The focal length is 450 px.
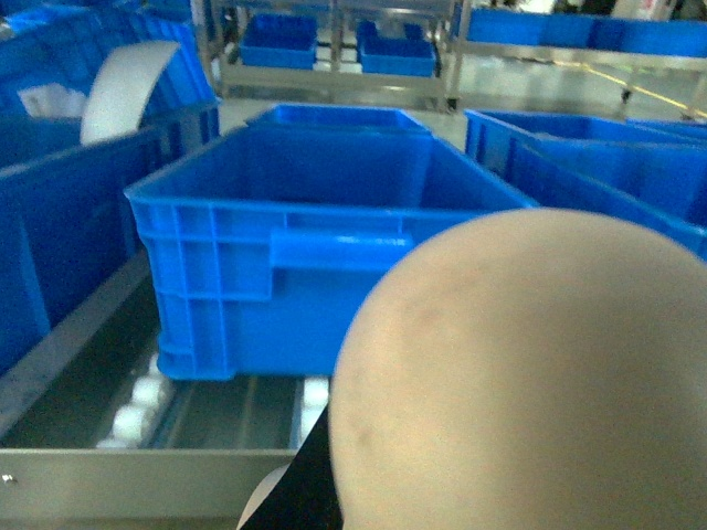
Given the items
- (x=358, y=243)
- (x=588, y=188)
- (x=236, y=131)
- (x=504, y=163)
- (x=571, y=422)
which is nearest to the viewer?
(x=571, y=422)

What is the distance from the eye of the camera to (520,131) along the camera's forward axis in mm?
772

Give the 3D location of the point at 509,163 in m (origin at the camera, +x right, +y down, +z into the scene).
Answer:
(0.250, -0.193, 0.767)

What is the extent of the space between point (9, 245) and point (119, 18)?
1.852 ft

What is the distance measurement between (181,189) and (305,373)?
0.680ft

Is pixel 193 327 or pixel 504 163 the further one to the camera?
pixel 504 163

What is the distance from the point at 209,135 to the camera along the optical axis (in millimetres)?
964

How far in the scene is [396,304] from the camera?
7.8 cm

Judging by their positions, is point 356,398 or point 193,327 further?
point 193,327

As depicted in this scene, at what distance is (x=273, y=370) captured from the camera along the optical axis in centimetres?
39.0

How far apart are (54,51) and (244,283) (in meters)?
0.625

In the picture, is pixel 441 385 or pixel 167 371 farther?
pixel 167 371

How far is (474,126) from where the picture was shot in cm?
101.4

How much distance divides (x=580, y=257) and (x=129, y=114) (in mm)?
703

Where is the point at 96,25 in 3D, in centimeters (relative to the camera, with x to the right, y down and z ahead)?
(-43.0, -40.1, 70.6)

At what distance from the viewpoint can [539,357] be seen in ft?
0.201

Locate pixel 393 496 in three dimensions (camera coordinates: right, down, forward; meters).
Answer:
(0.004, 0.032, 0.064)

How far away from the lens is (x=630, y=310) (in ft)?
0.212

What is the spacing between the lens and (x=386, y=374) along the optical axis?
0.071 metres

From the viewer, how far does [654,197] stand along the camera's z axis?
72.4 cm

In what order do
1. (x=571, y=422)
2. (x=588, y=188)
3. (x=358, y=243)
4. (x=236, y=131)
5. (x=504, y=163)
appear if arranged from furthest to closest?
(x=504, y=163) > (x=236, y=131) > (x=588, y=188) > (x=358, y=243) > (x=571, y=422)
